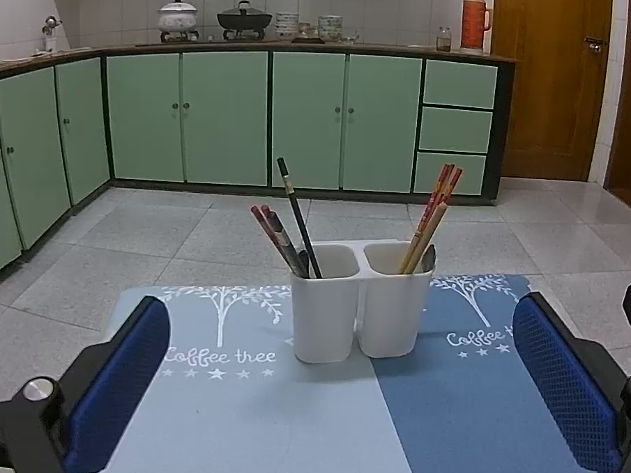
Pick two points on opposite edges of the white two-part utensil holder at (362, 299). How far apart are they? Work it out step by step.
Real size ≈ 14.1 cm
Edge pixels: (292, 303), (425, 299)
Size in the image = √((425 - 292)² + (303 - 299)²) = 133 px
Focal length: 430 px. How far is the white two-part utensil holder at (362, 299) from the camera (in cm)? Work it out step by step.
Distance from the camera = focal length × real size / size in the image = 430 × 14.1 / 133 = 45.6 cm
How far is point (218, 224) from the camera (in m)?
1.87
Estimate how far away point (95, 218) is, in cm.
181.3
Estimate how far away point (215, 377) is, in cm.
41.4
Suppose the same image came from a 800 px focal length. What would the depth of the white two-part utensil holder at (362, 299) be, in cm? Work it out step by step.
Distance from the camera = focal length × real size / size in the image = 800 × 14.1 / 133 = 84.8 cm
